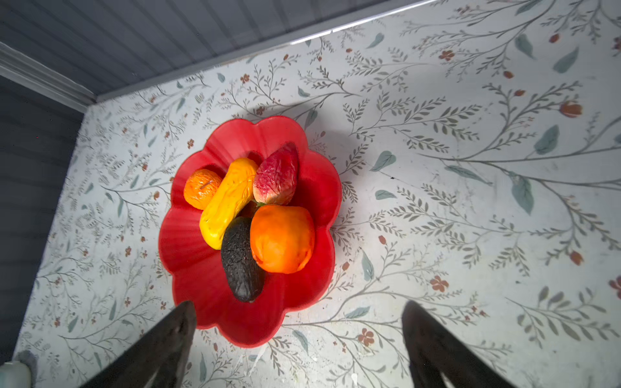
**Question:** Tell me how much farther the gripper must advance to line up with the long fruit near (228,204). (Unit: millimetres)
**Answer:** Around 176 millimetres

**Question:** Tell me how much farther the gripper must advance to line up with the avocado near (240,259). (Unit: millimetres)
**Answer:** Around 125 millimetres

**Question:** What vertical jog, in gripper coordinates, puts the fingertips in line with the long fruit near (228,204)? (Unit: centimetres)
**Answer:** Down by 4.9 centimetres

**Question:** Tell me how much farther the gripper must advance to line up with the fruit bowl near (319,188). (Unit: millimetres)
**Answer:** Around 167 millimetres

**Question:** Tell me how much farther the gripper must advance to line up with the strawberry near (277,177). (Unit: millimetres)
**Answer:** Around 171 millimetres

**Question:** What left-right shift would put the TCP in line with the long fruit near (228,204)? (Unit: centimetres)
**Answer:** Left by 9.5 centimetres

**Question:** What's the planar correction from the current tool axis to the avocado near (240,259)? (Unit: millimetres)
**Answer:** Left by 72 millimetres, down by 87 millimetres

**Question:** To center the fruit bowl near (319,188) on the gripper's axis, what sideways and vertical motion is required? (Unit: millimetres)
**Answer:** Right by 18 millimetres, down by 23 millimetres

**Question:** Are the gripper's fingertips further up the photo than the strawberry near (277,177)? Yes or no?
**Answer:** No

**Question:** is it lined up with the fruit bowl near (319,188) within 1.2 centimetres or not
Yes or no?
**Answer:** No

